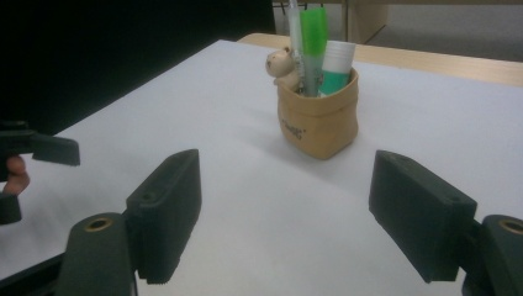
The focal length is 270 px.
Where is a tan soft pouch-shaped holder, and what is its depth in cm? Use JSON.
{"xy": [318, 120], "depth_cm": 24.0}
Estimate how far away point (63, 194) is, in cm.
32.3
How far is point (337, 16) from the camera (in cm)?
226.5
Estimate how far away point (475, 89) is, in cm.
30.7
